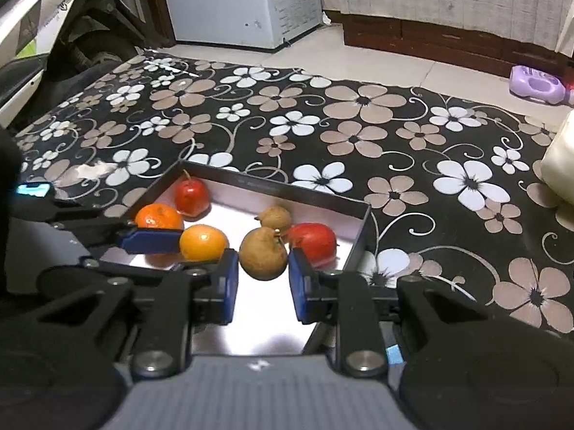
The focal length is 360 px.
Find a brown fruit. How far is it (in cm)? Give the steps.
Location: (261, 252)
Edge pixels: (253, 230), (272, 279)
Apparent span = sqrt((272 - 253)^2 + (279 - 230)^2) = 53 px
Actual span: about 2.2 cm
Distance = focal length * actual span / apparent span = 360 * 2.2 / 53 = 14.9 cm
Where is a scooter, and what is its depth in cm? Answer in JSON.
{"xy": [18, 31], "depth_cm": 85.2}
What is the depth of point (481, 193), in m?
0.280
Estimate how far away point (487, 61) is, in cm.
134.2
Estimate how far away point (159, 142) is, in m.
0.432
